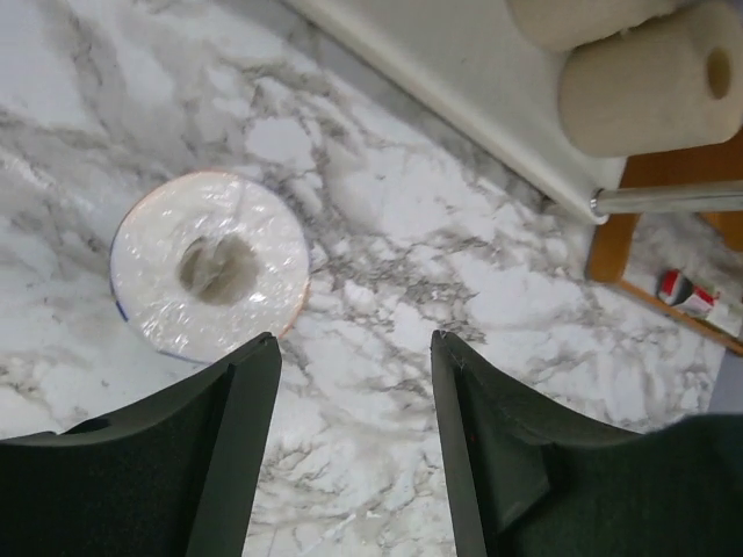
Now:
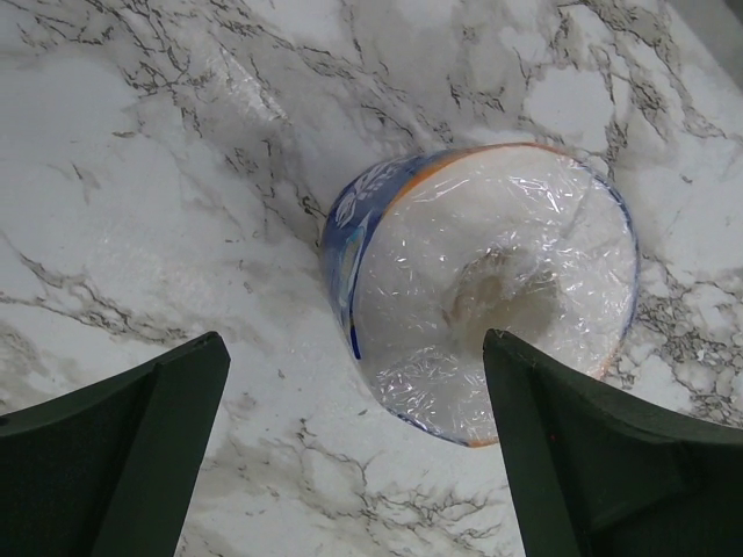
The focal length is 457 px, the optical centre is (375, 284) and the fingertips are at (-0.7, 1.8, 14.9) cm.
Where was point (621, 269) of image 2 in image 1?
[287, 231]
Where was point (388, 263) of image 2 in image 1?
[127, 256]
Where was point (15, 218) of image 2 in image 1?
out of view
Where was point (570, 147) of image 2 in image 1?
[288, 169]
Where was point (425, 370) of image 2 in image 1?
[177, 319]
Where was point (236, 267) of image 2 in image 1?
[42, 305]
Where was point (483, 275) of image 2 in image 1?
[193, 250]
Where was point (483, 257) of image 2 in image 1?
[194, 242]
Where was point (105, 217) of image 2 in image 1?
out of view
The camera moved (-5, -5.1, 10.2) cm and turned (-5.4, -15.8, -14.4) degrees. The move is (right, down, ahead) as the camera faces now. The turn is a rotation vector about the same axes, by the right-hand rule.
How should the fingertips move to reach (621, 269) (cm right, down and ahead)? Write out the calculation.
In image 1: (287, 231)
Lens distortion: small
Without the rotation = (287, 231) rotated by (5.4, 15.8, 14.4) degrees = (434, 183)
Parallax in x = 434 − 621 = -187 px
Pixels from centre = 434 − 375 = 59 px
Depth = (focal length × move right − pixels from centre × move ahead) ÷ parallax = (457 × (-5) − 59 × 10.2) ÷ (-187) = (-2285 − 601.8) ÷ (-187) = -2886.8 ÷ (-187) = 15.4 cm
Right of the camera = (x − centre x) × depth ÷ focal length = (621 − 375) × 15.4 ÷ 457 = 8.3 cm
Down from the camera = (y − centre y) × depth ÷ focal length = (269 − 284) × 15.4 ÷ 457 = -0.5 cm
Offset = (right, down, depth) − fingertips = (8.3, -0.5, 15.4) − (-0.7, 1.8, 14.9) = (9.0, -2.3, 0.5) cm
Is that point where the fingertips would close? no
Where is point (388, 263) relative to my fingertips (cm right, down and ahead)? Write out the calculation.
In image 1: (127, 256)
Lens distortion: small
Without the rotation = (127, 256) rotated by (5.4, 15.8, 14.4) degrees = (287, 176)
Parallax in x = 287 − 388 = -101 px
Pixels from centre = 287 − 375 = -88 px
Depth = (focal length × move right − pixels from centre × move ahead) ÷ parallax = (457 × (-5) − (-88) × 10.2) ÷ (-101) = (-2285 − (-897.6)) ÷ (-101) = -1387.4 ÷ (-101) = 13.7 cm
Right of the camera = (x − centre x) × depth ÷ focal length = (388 − 375) × 13.7 ÷ 457 = 0.4 cm
Down from the camera = (y − centre y) × depth ÷ focal length = (263 − 284) × 13.7 ÷ 457 = -0.6 cm
Offset = (right, down, depth) − fingertips = (0.4, -0.6, 13.7) − (-0.7, 1.8, 14.9) = (1.1, -2.4, -1.2) cm
Is that point where the fingertips would close? no
